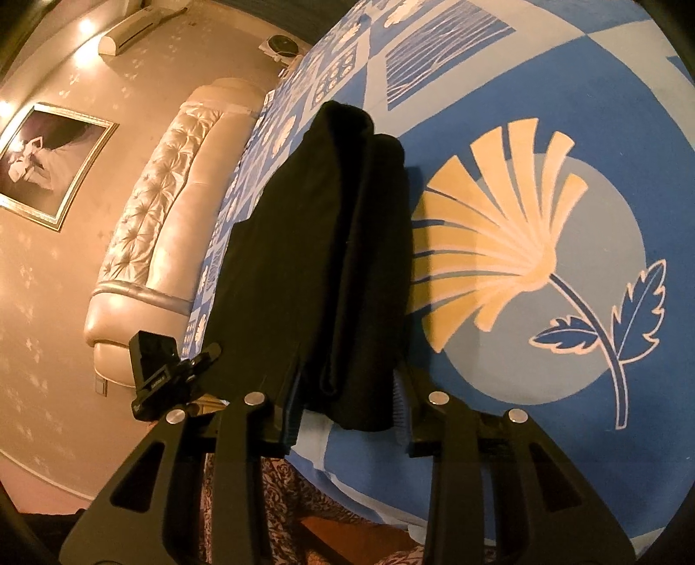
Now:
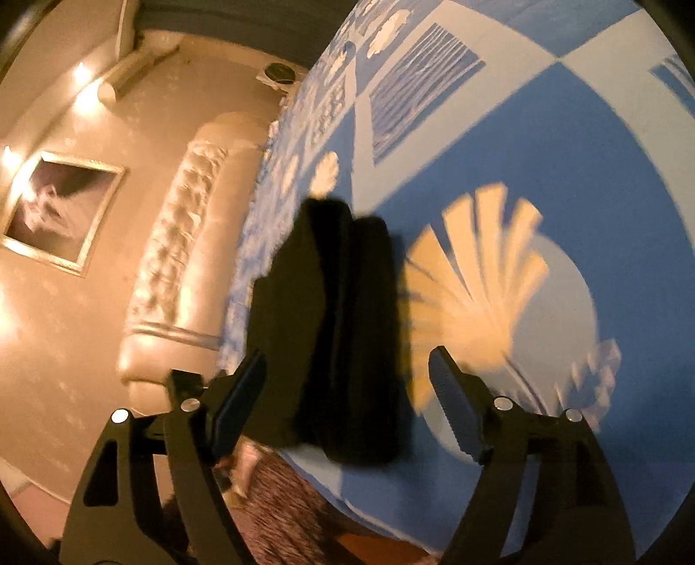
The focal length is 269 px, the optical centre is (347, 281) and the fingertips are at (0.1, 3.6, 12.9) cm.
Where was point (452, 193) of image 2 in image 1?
[481, 128]
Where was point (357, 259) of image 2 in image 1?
[374, 176]
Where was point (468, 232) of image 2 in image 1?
[501, 159]
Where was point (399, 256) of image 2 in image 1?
[417, 187]
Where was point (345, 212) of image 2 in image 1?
[368, 125]
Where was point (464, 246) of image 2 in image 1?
[496, 171]
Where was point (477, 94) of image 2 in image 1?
[506, 51]
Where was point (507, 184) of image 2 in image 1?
[541, 120]
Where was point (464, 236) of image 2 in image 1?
[496, 163]
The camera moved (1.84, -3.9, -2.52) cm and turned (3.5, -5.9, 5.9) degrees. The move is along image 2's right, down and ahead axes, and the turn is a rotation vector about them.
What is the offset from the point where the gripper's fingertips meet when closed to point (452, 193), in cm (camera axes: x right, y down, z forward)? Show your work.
In image 1: (481, 128)
Lens distortion: too large to triangulate
Estimated depth ≈ 14.9 cm
Right of the camera ≈ 6.4 cm
Down from the camera ≈ -5.4 cm
From the fingertips = (right, down, depth) - fingertips = (6.4, -5.4, 14.9) - (0.1, 3.6, 12.9) = (6.3, -9.0, 2.0) cm
Is that point where the fingertips would close? no
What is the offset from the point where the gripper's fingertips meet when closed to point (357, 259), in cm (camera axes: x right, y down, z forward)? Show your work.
In image 1: (374, 176)
Lens distortion: too large to triangulate
Estimated depth ≈ 18.0 cm
Right of the camera = (x - centre x) * depth / focal length = (357 - 347) * 18.0 / 269 = 0.7 cm
Down from the camera = (y - centre y) * depth / focal length = (259 - 281) * 18.0 / 269 = -1.5 cm
From the fingertips = (right, down, depth) - fingertips = (0.7, -1.5, 18.0) - (0.1, 3.6, 12.9) = (0.6, -5.1, 5.1) cm
Is that point where the fingertips would close? no
